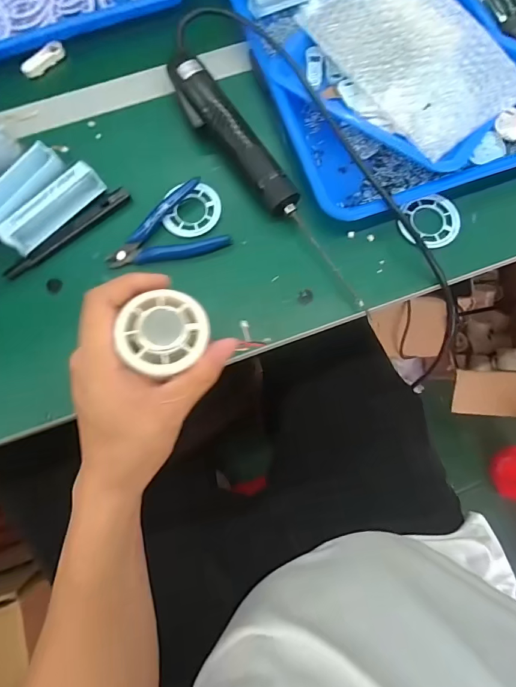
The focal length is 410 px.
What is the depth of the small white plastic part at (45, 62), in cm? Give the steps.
Opposite edges: (24, 75), (63, 45)
Physical span: about 5.6 cm
Apparent span = sqrt((63 - 24)^2 + (75 - 45)^2) = 49 px
Distance from the camera = focal length * physical span / apparent span = 410 * 5.6 / 49 = 46.9 cm
